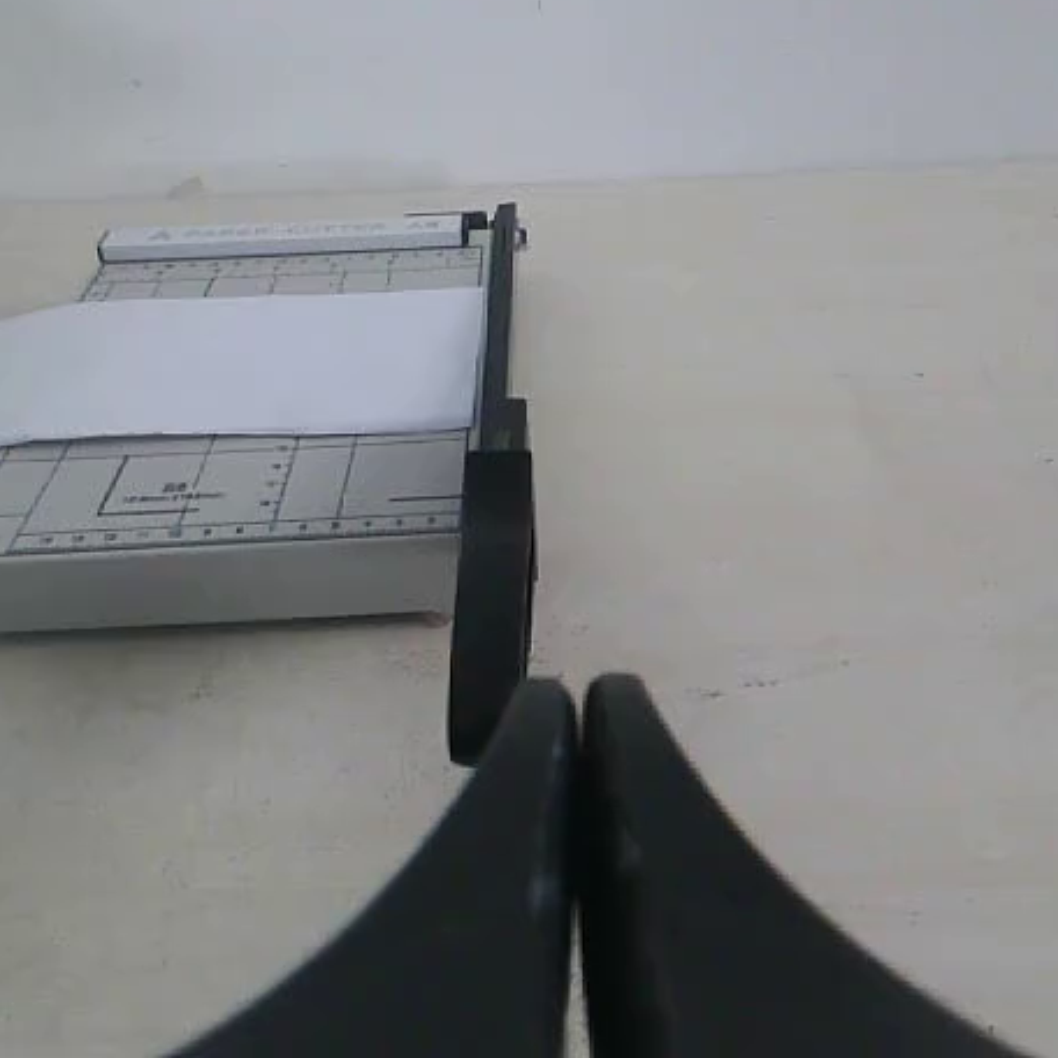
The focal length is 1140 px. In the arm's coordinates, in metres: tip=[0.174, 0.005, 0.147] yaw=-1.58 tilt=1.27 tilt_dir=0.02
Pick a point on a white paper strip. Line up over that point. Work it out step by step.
White paper strip: at (175, 372)
Going straight down, the gripper lands: below the picture
Offset right in the picture ~ -0.163 m
Offset up in the picture ~ 0.294 m
Picture right, in the arm's axes = (cos(yaw), sin(yaw)) = (cos(-1.58), sin(-1.58)) = (-0.009, -1.000)
Picture up, in the arm's axes = (-sin(yaw), cos(yaw)) = (1.000, -0.009)
Move = offset right * picture right + offset up * picture up = -0.163 * (-0.009, -1.000) + 0.294 * (1.000, -0.009) = (0.295, 0.160) m
New position = tip + move = (0.174, 0.005) + (0.295, 0.160) = (0.469, 0.165) m
Length of the move = sqrt(0.295**2 + 0.160**2) = 0.336 m
Already lined up (within 0.02 m)? 0.336 >= 0.02, so no
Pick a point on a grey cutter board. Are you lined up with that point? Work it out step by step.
Grey cutter board: at (198, 513)
Going straight down, the gripper lands: below the picture
Offset right in the picture ~ -0.131 m
Offset up in the picture ~ 0.208 m
Picture right, in the arm's axes = (cos(yaw), sin(yaw)) = (cos(-1.58), sin(-1.58)) = (-0.009, -1.000)
Picture up, in the arm's axes = (-sin(yaw), cos(yaw)) = (1.000, -0.009)
Move = offset right * picture right + offset up * picture up = -0.131 * (-0.009, -1.000) + 0.208 * (1.000, -0.009) = (0.209, 0.129) m
New position = tip + move = (0.174, 0.005) + (0.209, 0.129) = (0.383, 0.134) m
Length of the move = sqrt(0.209**2 + 0.129**2) = 0.246 m
Lined up (within 0.02 m)? 0.246 >= 0.02, so no
